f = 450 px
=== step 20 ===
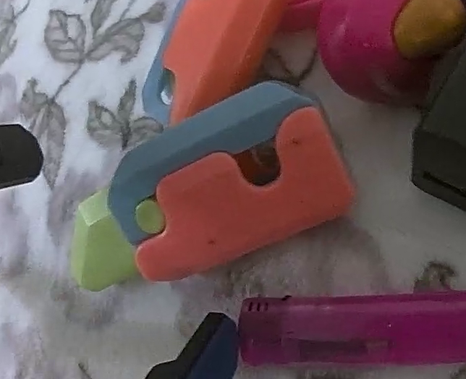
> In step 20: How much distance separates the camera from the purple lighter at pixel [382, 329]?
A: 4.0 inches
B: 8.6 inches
A
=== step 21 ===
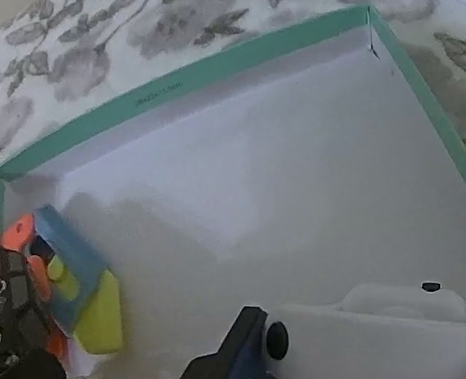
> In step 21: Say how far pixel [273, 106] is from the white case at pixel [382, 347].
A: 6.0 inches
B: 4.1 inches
A
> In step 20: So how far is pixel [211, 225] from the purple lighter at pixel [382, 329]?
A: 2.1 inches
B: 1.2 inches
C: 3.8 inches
A
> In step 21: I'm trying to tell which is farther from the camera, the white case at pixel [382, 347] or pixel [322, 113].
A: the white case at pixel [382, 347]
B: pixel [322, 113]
B
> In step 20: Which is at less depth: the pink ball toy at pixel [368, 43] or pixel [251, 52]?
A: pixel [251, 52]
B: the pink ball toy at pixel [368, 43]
B
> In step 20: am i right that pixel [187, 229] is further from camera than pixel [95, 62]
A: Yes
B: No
B
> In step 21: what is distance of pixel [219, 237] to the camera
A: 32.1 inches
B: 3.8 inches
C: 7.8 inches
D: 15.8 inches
C
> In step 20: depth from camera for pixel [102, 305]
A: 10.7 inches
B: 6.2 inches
B
